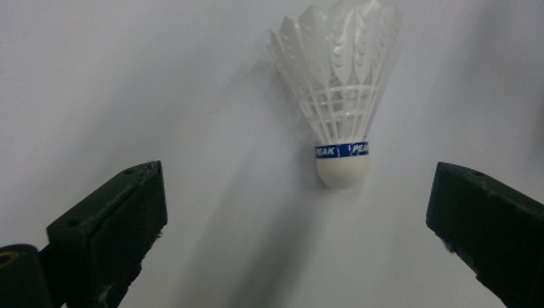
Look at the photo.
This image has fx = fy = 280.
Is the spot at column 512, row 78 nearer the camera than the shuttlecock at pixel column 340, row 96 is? no
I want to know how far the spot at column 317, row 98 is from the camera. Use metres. roughly 0.129 metres
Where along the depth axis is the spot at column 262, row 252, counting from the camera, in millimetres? roughly 139 millimetres
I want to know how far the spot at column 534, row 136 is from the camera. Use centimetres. roughly 16.8 centimetres
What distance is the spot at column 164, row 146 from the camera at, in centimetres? roughly 14.9 centimetres
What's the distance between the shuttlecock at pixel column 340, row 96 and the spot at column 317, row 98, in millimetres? roughly 10 millimetres
